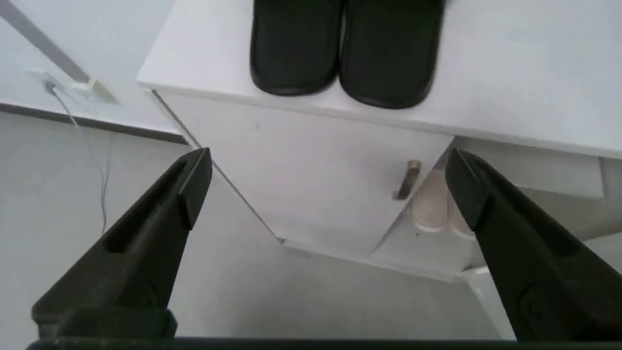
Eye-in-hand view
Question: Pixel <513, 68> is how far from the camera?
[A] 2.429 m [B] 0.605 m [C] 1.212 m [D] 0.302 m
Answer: [D]

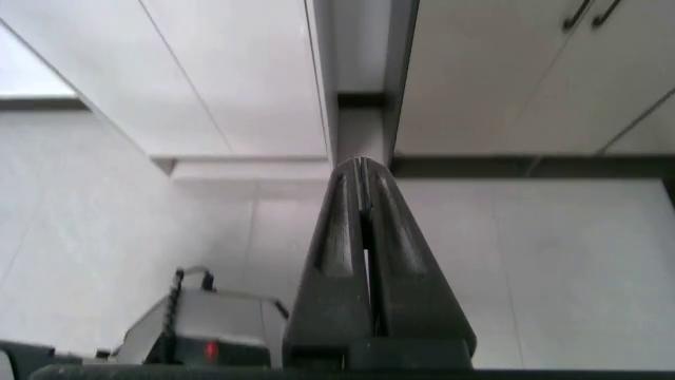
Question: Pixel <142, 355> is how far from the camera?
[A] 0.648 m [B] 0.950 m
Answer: [B]

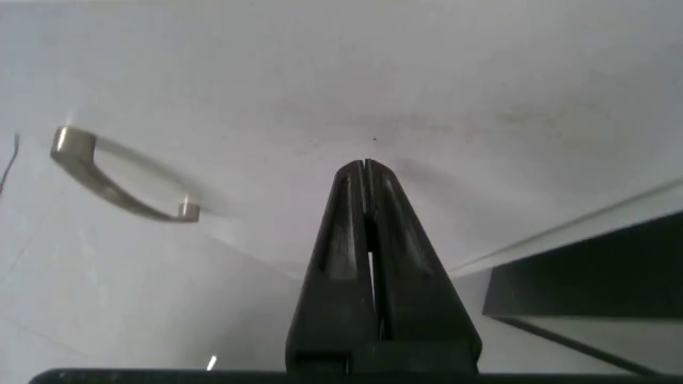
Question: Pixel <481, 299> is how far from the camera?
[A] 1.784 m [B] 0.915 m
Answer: [B]

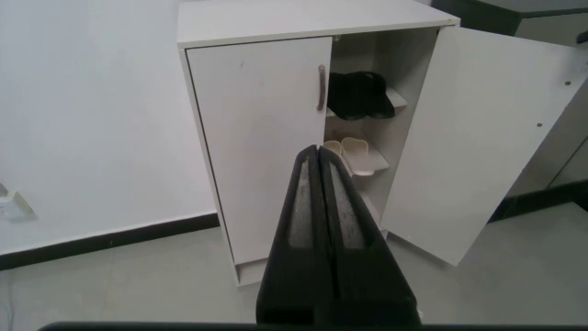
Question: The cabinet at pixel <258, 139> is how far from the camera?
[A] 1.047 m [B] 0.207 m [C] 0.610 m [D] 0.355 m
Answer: [C]

